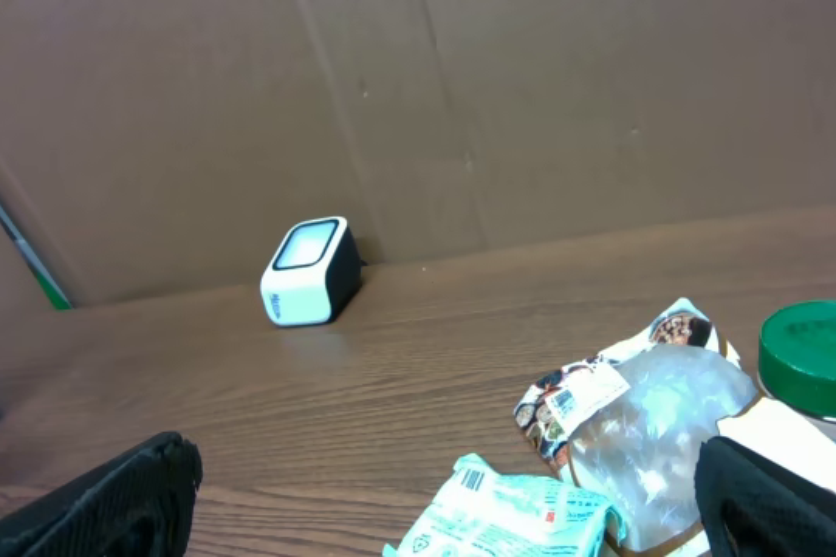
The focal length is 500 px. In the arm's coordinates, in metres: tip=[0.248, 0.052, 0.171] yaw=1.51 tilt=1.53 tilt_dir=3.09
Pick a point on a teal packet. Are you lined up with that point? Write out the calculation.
Teal packet: at (508, 519)
Going straight down, the gripper lands: below the picture
Offset right in the picture ≈ -0.014 m
Offset up in the picture ≈ 0.110 m
Picture right, in the arm's axes = (cos(yaw), sin(yaw)) = (cos(1.51), sin(1.51)) = (0.061, 0.998)
Picture up, in the arm's axes = (-sin(yaw), cos(yaw)) = (-0.998, 0.061)
Move = offset right * picture right + offset up * picture up = -0.014 * (0.061, 0.998) + 0.110 * (-0.998, 0.061) = (-0.111, -0.007) m
New position = tip + move = (0.248, 0.052) + (-0.111, -0.007) = (0.137, 0.045) m
Length of the move = sqrt((-0.111)^2 + (-0.007)^2) = 0.111 m
Lined up (within 0.02 m)? 0.111 >= 0.02, so no
